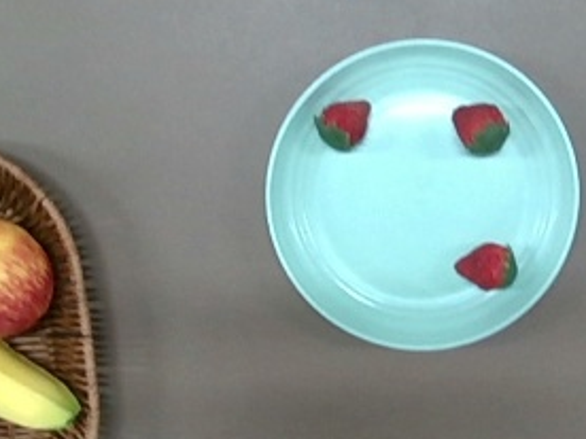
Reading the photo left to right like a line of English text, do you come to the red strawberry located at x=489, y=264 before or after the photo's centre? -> after
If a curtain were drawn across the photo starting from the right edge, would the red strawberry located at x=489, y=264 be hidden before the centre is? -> yes
